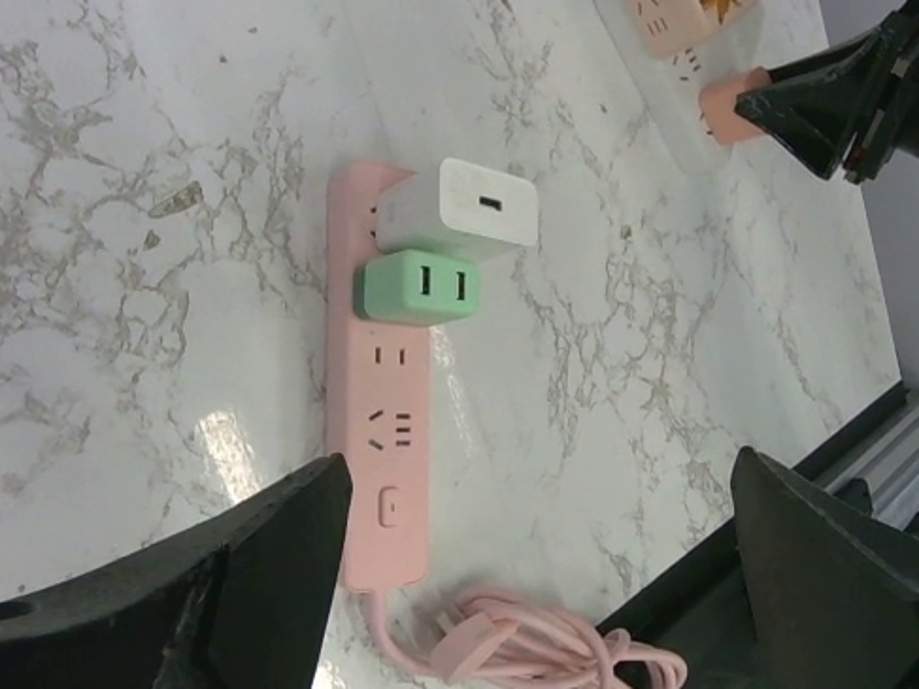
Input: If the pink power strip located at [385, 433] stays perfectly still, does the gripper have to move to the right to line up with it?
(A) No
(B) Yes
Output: A
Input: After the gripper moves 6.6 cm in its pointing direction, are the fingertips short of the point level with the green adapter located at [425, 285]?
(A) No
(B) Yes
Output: B
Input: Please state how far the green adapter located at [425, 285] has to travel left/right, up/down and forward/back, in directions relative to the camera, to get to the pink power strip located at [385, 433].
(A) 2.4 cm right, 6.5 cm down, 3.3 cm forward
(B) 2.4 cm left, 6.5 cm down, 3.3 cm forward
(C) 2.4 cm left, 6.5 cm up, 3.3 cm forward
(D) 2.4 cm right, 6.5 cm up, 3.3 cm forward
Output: B
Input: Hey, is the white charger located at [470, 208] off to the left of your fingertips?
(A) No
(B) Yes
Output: B
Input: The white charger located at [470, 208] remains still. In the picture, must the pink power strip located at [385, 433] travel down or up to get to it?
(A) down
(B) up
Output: B
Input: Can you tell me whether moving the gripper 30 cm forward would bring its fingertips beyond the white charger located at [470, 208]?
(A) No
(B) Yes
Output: B
